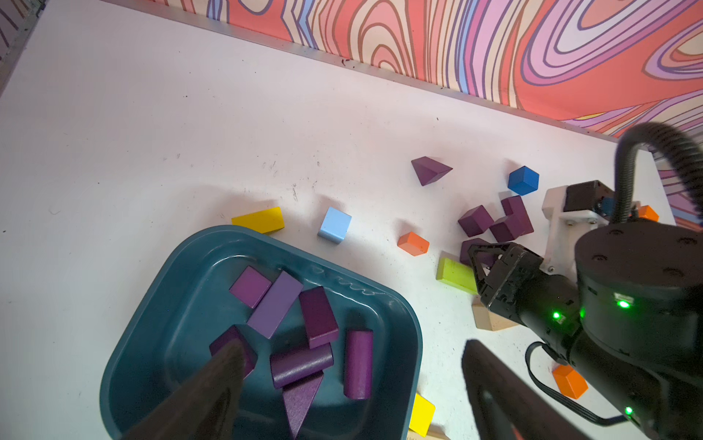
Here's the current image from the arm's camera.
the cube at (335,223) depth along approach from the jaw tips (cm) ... 19.1
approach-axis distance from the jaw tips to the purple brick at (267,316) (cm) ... 12.0
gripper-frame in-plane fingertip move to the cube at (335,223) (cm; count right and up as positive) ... [-2.0, -5.0]
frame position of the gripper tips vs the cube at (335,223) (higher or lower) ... lower
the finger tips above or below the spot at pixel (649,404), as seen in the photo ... above
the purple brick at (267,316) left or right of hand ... left
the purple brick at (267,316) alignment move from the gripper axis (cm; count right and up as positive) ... [-8.8, -11.4]
